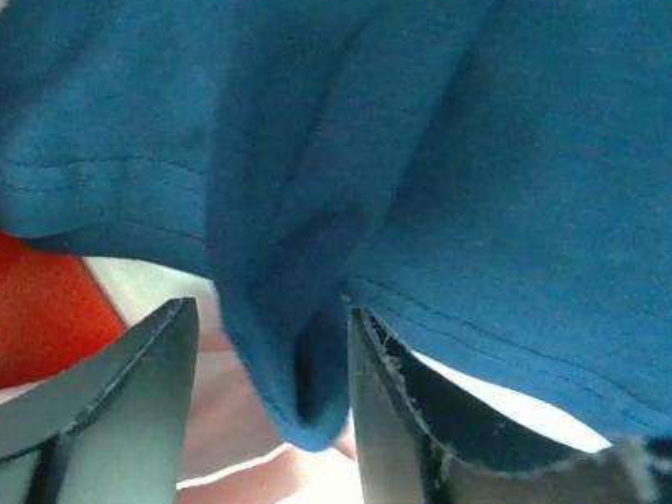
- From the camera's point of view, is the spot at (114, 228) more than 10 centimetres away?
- yes
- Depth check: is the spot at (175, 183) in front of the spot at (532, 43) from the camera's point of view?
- no
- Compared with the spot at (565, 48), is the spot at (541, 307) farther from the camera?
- yes
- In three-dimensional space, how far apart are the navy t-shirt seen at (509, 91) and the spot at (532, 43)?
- 1.1 centimetres
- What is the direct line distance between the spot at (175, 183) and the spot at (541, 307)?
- 10.0 centimetres
